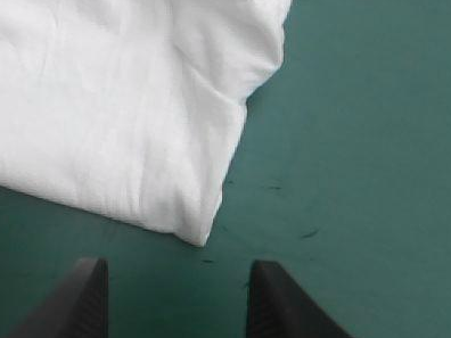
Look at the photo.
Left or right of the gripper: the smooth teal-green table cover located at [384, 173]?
It's right for the smooth teal-green table cover located at [384, 173].
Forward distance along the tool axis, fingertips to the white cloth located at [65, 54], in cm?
Around 13.8cm forward.
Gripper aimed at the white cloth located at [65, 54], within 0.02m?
Nope.
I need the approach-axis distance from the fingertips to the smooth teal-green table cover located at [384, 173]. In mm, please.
Approximately 115mm.
